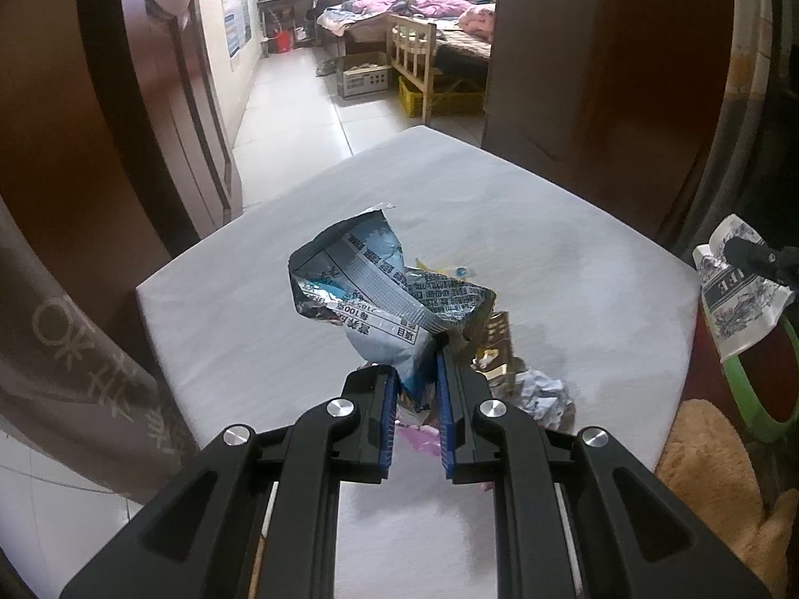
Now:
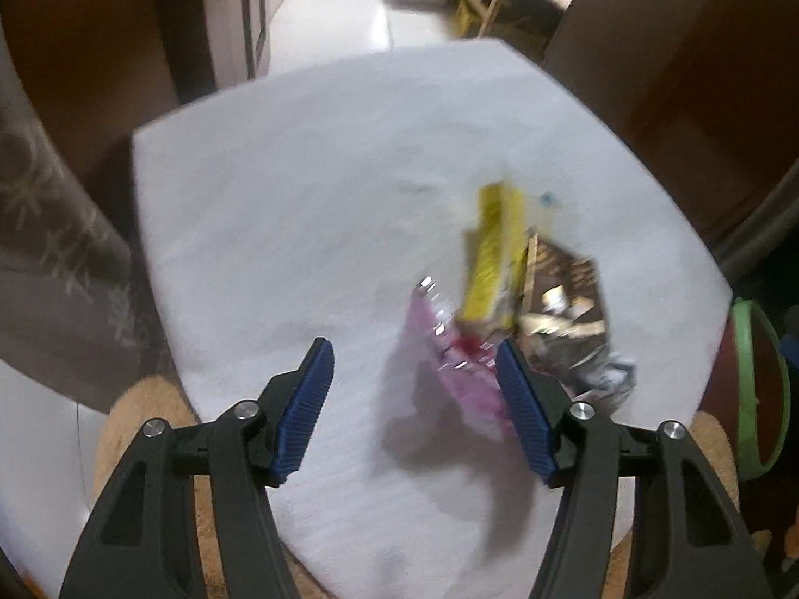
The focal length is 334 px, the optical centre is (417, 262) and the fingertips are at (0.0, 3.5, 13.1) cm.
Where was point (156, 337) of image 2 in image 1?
[190, 444]
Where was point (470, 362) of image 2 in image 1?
[418, 419]
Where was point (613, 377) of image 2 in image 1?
[543, 404]
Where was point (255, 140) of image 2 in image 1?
[234, 279]
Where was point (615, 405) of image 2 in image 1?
[550, 425]
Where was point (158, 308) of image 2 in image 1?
[186, 420]
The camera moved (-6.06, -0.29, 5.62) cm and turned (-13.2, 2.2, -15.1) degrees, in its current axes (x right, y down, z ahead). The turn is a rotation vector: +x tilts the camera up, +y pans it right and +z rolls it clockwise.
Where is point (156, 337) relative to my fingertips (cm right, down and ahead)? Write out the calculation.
Same point in image 1: (190, 444)
Lens distortion: too large to triangulate
Estimated depth ≈ 23.4 cm
Right of the camera ≈ -24.2 cm
Down from the camera ≈ 6.9 cm
Offset = (right, down, depth) − fingertips = (-24.2, 6.9, 23.4) − (0.0, 3.5, 13.1) = (-24.2, 3.4, 10.3) cm
Between the fingers? no
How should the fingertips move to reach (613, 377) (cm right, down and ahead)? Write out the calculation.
Same point in image 1: (543, 404)
Lens distortion: too large to triangulate
Estimated depth ≈ 16.5 cm
Right of the camera ≈ 11.6 cm
Down from the camera ≈ 6.8 cm
Offset = (right, down, depth) − fingertips = (11.6, 6.8, 16.5) − (0.0, 3.5, 13.1) = (11.6, 3.3, 3.4) cm
Between the fingers? no
